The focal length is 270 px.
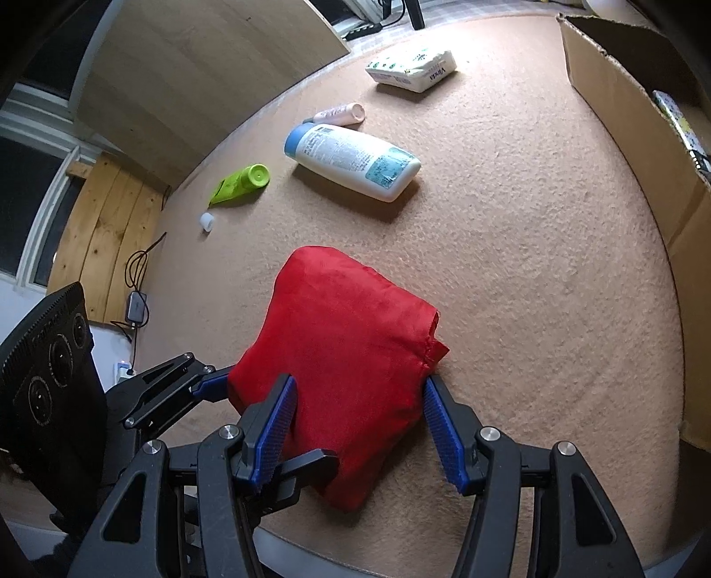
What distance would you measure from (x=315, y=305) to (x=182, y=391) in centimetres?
9.9

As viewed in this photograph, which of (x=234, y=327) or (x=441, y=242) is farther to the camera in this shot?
(x=234, y=327)

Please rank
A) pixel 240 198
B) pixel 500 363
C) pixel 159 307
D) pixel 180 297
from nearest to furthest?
1. pixel 500 363
2. pixel 240 198
3. pixel 180 297
4. pixel 159 307

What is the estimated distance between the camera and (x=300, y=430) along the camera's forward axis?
115mm

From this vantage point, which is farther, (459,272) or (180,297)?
(180,297)

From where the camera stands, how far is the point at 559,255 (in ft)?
0.36

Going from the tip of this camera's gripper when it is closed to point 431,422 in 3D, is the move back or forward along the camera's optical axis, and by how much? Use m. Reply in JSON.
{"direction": "back", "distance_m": 0.030}

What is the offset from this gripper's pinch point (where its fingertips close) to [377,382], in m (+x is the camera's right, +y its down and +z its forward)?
(0.007, -0.006, -0.019)

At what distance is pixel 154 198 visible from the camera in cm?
56.5

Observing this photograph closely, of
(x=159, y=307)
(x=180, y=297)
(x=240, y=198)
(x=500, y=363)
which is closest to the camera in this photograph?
(x=500, y=363)

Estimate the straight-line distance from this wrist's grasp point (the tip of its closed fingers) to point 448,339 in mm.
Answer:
51

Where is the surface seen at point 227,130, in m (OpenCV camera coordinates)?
(-0.252, -0.348, 0.410)

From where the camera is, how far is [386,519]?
0.417ft

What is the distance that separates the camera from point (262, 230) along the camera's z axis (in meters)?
0.25

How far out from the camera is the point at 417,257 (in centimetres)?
15.5

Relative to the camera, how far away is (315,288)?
0.414ft

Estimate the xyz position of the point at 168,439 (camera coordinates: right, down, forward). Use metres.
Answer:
(-0.286, 0.198, 0.309)

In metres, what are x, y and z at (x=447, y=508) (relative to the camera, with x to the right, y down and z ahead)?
(0.048, 0.107, 0.112)

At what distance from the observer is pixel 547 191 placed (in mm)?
116

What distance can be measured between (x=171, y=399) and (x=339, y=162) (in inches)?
7.45

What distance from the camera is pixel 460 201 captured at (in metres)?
0.14

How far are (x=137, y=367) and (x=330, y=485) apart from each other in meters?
0.57

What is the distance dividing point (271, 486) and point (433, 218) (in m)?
0.16

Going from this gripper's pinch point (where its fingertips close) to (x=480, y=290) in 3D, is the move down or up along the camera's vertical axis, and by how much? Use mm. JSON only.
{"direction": "up", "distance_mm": 46}

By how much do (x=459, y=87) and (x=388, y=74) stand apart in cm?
6.4

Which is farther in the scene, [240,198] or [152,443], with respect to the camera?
[240,198]
